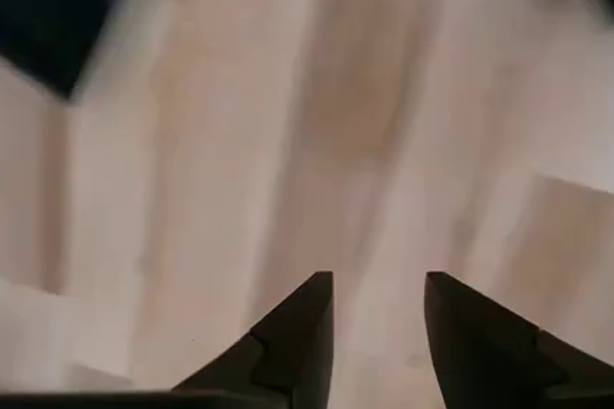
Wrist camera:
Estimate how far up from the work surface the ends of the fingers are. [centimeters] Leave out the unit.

8.2

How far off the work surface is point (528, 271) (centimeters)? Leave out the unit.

0.0

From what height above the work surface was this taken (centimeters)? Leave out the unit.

17.9

